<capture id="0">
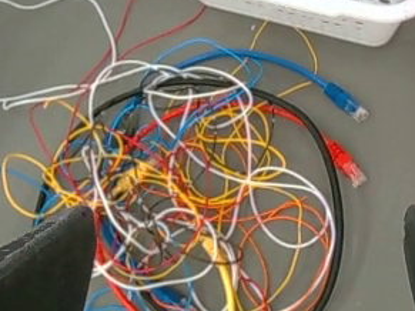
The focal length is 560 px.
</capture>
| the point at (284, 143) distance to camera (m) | 0.484 |
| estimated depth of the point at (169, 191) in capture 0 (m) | 0.491 |
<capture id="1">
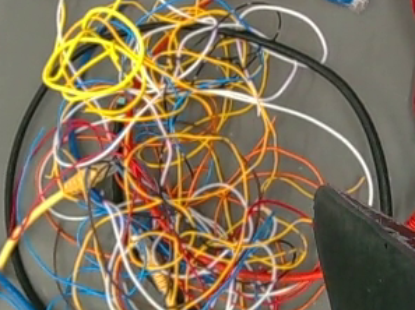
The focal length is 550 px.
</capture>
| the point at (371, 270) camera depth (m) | 0.114 |
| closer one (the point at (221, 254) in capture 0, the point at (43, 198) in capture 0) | point at (221, 254) in capture 0 |
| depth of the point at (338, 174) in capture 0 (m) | 0.461 |
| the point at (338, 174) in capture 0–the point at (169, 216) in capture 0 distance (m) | 0.148 |
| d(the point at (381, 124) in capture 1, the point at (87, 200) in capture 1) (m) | 0.212 |
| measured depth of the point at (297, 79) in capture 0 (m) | 0.504 |
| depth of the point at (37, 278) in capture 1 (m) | 0.416 |
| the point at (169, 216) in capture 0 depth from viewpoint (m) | 0.483 |
